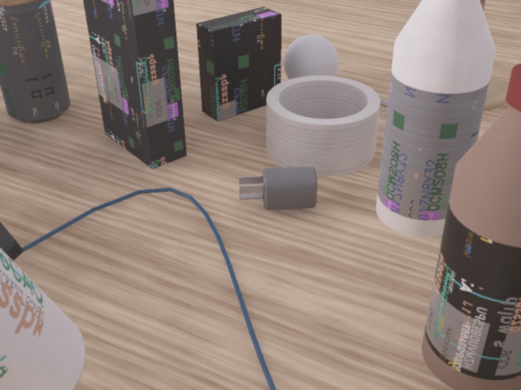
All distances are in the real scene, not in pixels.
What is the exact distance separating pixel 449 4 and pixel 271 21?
9.50 inches

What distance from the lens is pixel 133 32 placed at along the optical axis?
478 millimetres

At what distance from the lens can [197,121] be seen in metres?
0.616

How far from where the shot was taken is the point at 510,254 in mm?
291

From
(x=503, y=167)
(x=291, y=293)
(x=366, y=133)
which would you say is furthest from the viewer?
(x=366, y=133)

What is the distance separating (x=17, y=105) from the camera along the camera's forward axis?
599mm

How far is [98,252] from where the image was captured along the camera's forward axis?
452 mm

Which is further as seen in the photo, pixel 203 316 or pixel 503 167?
pixel 203 316

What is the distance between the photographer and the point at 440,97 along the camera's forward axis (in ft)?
1.316

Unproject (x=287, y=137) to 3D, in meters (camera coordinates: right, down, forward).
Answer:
(0.022, -0.047, 0.525)

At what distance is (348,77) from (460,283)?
1.374ft

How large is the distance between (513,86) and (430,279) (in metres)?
0.183

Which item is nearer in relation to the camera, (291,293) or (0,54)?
(291,293)

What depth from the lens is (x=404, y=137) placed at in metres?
0.428

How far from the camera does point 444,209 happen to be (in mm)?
450

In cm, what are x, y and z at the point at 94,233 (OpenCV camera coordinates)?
(-12.2, 2.8, 47.0)

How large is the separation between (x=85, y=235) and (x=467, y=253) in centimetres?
28.0
